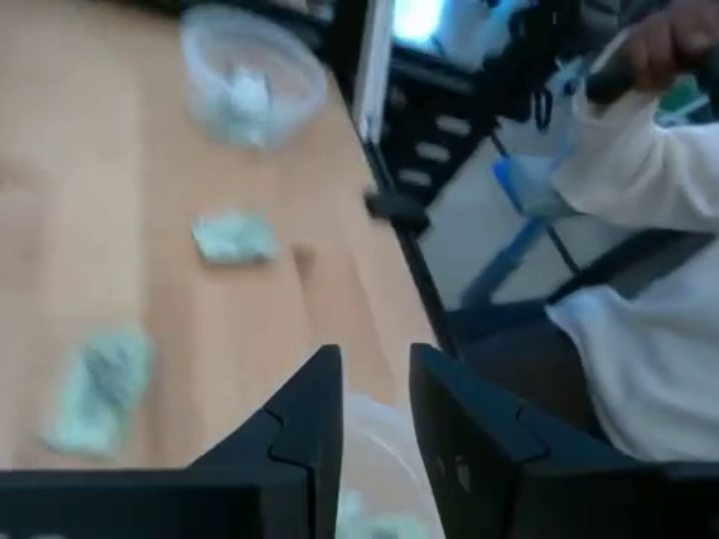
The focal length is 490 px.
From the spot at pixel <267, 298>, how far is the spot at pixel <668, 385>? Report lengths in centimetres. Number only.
48.4
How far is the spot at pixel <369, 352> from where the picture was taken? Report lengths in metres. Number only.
0.290
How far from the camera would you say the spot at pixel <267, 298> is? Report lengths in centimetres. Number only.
28.1
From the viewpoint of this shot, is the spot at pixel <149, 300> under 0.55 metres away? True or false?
True.
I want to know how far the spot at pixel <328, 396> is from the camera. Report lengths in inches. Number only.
3.1
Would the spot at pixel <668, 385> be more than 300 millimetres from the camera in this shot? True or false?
True.
